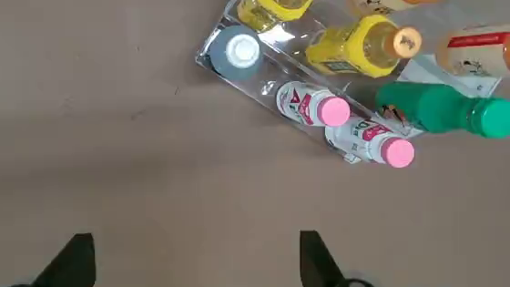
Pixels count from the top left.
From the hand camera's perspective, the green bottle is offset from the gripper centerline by 26mm up.
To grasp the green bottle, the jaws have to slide right.
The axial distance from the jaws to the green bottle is 287mm.
